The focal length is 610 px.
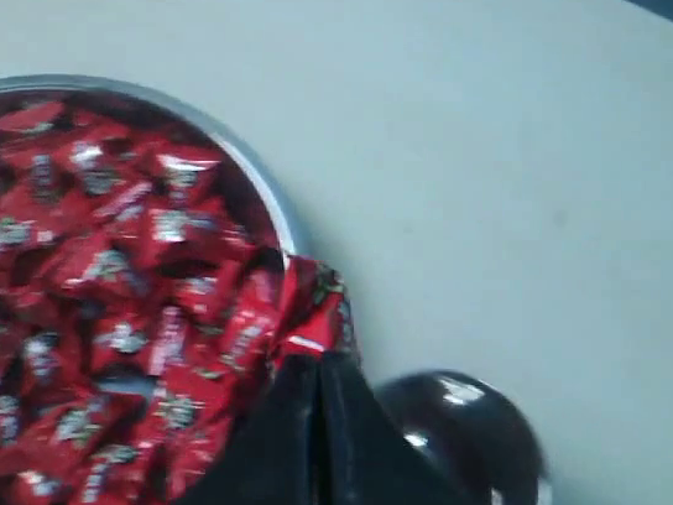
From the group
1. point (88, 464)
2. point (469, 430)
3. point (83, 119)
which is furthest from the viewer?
point (83, 119)

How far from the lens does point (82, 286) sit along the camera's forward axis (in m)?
0.243

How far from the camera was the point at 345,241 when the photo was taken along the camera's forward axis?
305mm

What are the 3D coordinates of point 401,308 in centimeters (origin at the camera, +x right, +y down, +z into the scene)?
(3.1, 2.7, 29.3)

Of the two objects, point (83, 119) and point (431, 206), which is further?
point (431, 206)

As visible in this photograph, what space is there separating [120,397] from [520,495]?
0.156 metres

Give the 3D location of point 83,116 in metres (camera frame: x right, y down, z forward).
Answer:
(-0.119, -0.064, 0.283)

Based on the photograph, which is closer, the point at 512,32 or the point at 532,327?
the point at 532,327

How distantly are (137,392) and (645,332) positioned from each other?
0.777 feet

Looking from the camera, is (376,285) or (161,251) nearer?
(161,251)

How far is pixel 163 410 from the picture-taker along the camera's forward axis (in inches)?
9.62

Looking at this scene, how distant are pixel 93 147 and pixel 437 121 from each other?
0.182 m

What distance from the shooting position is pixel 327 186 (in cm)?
31.7

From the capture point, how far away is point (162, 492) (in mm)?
235

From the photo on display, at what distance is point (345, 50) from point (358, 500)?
0.323 m

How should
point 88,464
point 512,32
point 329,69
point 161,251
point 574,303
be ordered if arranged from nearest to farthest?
1. point 88,464
2. point 161,251
3. point 574,303
4. point 329,69
5. point 512,32

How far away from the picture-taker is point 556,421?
279 mm

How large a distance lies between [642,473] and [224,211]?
21.9cm

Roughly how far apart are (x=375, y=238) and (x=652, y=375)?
0.144 m

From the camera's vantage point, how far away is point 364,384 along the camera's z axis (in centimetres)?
10.3

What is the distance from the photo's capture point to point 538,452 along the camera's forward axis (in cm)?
19.5

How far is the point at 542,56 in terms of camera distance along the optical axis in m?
0.371

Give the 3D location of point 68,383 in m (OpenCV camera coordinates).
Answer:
(-0.109, 0.053, 0.250)
